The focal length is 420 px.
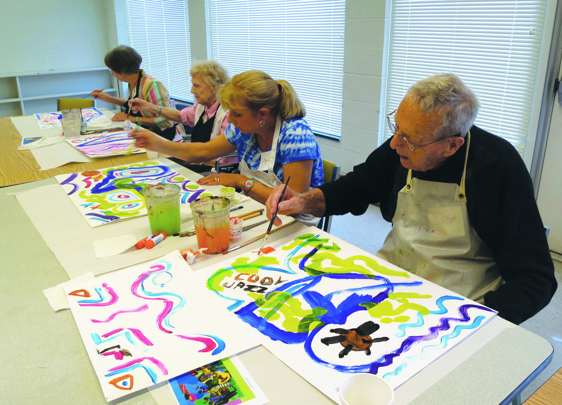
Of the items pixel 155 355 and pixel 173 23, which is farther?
pixel 173 23

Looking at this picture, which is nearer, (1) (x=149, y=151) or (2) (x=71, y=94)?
(1) (x=149, y=151)

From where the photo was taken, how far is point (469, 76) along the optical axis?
2.61m

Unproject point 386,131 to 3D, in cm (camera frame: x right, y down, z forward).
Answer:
(79, -53, 315)

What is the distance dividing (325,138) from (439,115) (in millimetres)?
2550

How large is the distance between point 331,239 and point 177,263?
18.3 inches

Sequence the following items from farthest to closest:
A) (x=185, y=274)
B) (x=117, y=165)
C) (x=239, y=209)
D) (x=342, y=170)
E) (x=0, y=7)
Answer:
(x=0, y=7)
(x=342, y=170)
(x=117, y=165)
(x=239, y=209)
(x=185, y=274)

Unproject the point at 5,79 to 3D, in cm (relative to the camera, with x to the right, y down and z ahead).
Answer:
(-367, -164, 561)

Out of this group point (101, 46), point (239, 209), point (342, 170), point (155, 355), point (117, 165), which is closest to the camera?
point (155, 355)

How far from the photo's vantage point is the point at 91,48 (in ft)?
20.5

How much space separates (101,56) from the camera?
21.0 feet

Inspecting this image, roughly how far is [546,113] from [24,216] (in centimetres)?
259

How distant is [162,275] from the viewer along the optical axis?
1.12m

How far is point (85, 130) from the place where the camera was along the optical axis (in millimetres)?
2750

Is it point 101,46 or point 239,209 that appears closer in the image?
point 239,209

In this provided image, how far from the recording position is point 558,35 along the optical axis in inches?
86.0

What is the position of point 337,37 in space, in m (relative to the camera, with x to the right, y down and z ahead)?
(0.44, -1.30, 3.34)

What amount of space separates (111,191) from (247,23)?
3.05 metres

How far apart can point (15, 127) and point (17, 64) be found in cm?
328

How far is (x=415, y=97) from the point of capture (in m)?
1.15

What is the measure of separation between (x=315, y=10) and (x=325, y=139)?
1.05 meters

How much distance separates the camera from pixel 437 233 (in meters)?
1.27

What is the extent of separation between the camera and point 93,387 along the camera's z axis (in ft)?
2.56
